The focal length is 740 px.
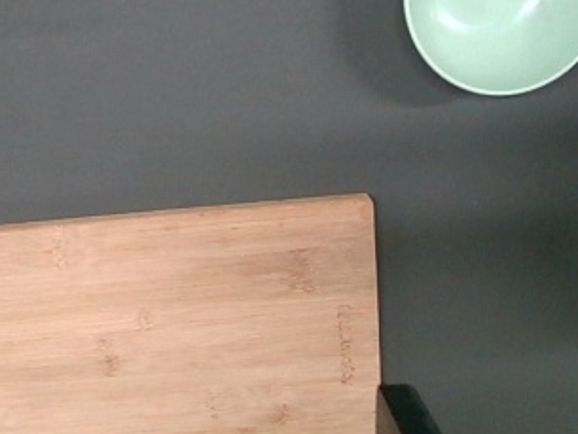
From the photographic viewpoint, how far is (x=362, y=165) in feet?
1.846

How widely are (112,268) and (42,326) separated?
0.075 meters

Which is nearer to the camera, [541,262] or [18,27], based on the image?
[18,27]

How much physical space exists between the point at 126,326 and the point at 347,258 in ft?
0.588

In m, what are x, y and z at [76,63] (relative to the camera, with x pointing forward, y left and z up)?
(0.516, 0.154, 0.112)

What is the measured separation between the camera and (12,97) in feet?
1.701

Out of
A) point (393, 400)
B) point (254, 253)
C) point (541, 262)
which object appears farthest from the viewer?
point (541, 262)

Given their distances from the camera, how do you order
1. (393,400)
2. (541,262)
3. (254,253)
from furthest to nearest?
(541,262), (254,253), (393,400)

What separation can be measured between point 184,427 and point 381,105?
11.87 inches

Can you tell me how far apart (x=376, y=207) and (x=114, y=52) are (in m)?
0.229

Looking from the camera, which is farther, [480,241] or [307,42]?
[480,241]

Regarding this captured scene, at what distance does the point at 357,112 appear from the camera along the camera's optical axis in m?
0.549

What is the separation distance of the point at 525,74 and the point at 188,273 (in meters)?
0.280

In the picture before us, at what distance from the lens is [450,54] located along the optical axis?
0.517 m

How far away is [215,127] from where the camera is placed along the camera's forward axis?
542 mm

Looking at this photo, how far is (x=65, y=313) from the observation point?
56.3 cm

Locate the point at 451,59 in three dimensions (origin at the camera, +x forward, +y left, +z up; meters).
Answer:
(0.515, -0.112, 0.109)

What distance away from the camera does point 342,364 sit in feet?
1.968

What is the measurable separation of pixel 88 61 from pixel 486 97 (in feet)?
0.966

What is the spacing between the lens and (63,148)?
1.754 ft

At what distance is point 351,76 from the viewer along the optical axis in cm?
54.0

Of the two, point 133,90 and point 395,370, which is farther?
point 395,370

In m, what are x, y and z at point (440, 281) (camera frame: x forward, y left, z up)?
(0.600, -0.118, -0.049)
